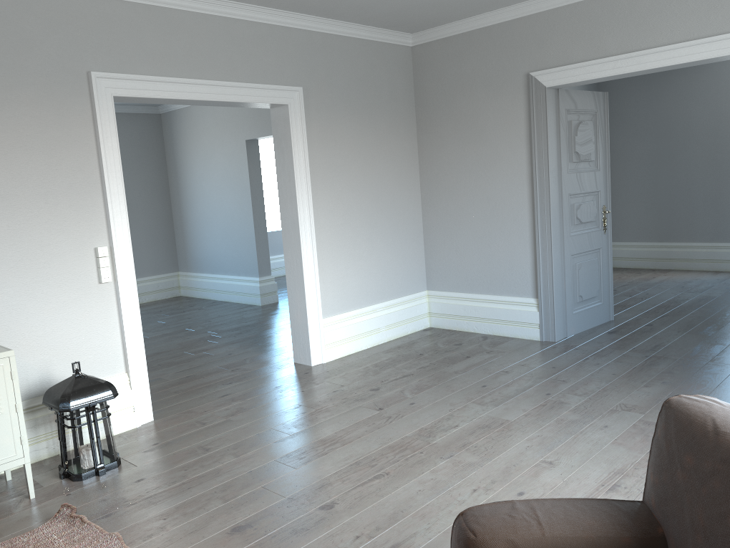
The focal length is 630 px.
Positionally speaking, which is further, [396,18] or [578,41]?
[396,18]

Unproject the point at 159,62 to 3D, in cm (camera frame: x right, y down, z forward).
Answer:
(-133, -136, 409)

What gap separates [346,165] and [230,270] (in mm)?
3650

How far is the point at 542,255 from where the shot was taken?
5.25 m

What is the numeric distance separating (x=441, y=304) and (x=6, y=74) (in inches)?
156

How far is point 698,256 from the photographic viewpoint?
321 inches

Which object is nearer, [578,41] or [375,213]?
[578,41]

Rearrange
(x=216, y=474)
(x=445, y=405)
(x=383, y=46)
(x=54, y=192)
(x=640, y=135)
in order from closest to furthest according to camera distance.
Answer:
(x=216, y=474) → (x=54, y=192) → (x=445, y=405) → (x=383, y=46) → (x=640, y=135)

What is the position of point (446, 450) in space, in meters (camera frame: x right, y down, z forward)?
(0.43, 0.93, 3.35)

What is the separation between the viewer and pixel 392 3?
4723 mm

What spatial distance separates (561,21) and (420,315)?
2.81 m

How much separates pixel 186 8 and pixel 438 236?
296 cm

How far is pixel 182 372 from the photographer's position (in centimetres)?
525

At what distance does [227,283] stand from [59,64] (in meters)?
5.06

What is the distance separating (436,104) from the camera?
227 inches

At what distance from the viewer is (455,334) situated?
5.82 meters

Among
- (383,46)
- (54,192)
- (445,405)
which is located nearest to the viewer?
(54,192)

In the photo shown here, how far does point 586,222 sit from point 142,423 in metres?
3.91

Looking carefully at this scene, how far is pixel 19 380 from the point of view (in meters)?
3.57

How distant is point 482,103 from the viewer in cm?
545

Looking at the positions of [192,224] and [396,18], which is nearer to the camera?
[396,18]

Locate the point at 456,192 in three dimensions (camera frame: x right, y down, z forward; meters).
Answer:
(0.83, -0.74, 5.78)

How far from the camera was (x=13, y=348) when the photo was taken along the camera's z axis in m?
3.54
